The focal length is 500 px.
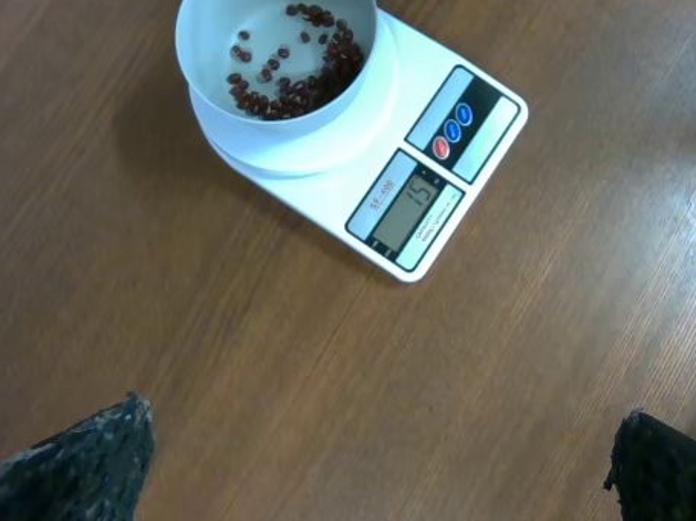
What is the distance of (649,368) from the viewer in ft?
1.025

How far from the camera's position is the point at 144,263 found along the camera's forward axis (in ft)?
1.220

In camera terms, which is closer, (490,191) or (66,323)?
(490,191)

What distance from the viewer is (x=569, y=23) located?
35.7 centimetres

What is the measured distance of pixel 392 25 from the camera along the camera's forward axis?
13.79 inches

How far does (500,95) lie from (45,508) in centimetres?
33.9

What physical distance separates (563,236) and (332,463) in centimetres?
22.1

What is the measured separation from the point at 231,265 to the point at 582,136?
10.52 inches

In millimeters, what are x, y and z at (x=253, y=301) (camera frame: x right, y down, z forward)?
(-66, 29, 356)

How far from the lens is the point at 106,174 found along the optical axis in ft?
1.271

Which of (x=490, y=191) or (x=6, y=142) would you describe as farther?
(x=6, y=142)

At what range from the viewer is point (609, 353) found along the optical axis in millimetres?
317

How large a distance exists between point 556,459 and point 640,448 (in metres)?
0.259

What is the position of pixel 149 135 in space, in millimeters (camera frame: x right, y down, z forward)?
(-149, -95, 388)

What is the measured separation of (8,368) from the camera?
0.374 metres

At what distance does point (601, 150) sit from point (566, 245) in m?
0.074

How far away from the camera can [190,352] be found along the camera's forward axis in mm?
357

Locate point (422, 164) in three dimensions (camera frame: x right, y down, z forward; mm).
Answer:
(51, -66, 335)

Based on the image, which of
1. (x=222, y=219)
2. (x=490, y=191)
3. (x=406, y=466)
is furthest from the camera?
(x=222, y=219)

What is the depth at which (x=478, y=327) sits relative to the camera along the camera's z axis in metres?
0.332

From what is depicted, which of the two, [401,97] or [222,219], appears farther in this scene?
[222,219]

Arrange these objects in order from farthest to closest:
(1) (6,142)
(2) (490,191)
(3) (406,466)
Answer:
(1) (6,142), (2) (490,191), (3) (406,466)

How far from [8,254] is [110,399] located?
0.136 metres
